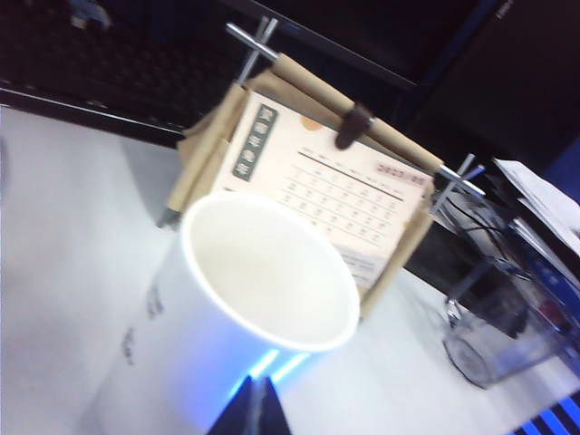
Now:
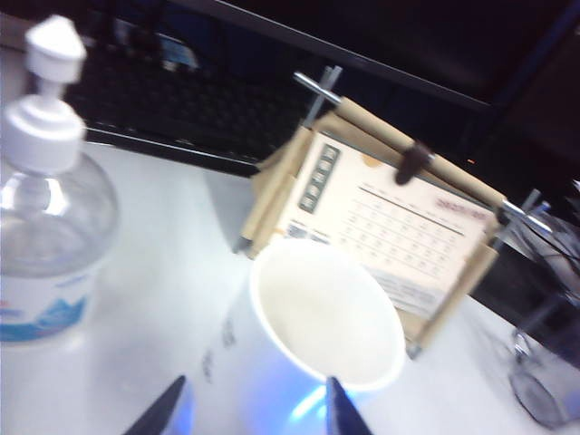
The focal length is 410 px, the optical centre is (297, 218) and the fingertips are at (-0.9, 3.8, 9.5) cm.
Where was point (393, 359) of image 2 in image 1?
[349, 317]
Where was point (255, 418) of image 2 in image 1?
[189, 398]
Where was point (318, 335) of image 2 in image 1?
[261, 303]
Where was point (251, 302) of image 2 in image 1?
[184, 258]
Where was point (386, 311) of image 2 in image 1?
[338, 268]
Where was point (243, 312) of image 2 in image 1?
[173, 272]
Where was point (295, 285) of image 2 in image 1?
[234, 248]
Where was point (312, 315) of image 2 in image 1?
[253, 282]
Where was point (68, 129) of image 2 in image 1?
out of view
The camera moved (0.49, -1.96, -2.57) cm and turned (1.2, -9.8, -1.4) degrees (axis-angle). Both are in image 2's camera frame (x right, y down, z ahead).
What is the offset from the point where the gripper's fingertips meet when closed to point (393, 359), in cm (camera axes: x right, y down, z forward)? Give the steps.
Same point in image 1: (349, 317)
Lens distortion: small
Without the rotation = (349, 317) rotated by (-1.2, 9.8, 1.4) degrees = (420, 332)
Disparity in x = 420 − 393 = 27 px
Pixels from centre = 420 − 297 = 123 px
Depth = (focal length × move right − pixels from centre × move ahead) ÷ disparity = (410 × 0.49 − 123 × (-2.57)) ÷ 27 = (200.9 − (-316.11)) ÷ 27 = 517.01 ÷ 27 = 19.1 cm
Right of the camera = (x − centre x) × depth ÷ focal length = (393 − 297) × 19.1 ÷ 410 = 4.5 cm
Down from the camera = (y − centre y) × depth ÷ focal length = (359 − 218) × 19.1 ÷ 410 = 6.6 cm
Offset = (right, down, depth) − fingertips = (4.5, 6.6, 19.1) − (-0.9, 3.8, 9.5) = (5.4, 2.8, 9.6) cm
Between the fingers? no
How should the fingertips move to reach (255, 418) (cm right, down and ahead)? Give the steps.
Same point in image 1: (189, 398)
Lens distortion: small
Without the rotation = (189, 398) rotated by (-1.2, 9.8, 1.4) degrees = (256, 401)
Disparity in y = 401 − 418 = -17 px
Pixels from centre = 401 − 218 = 183 px
Depth = (focal length × move down − pixels from centre × move ahead) ÷ disparity = (410 × (-1.96) − 183 × (-2.57)) ÷ (-17) = (-803.6 − (-470.31)) ÷ (-17) = -333.29 ÷ (-17) = 19.6 cm
Right of the camera = (x − centre x) × depth ÷ focal length = (255 − 297) × 19.6 ÷ 410 = -2.0 cm
Down from the camera = (y − centre y) × depth ÷ focal length = (418 − 218) × 19.6 ÷ 410 = 9.6 cm
Offset = (right, down, depth) − fingertips = (-2.0, 9.6, 19.6) − (-0.9, 3.8, 9.5) = (-1.1, 5.8, 10.1) cm
Between the fingers? no
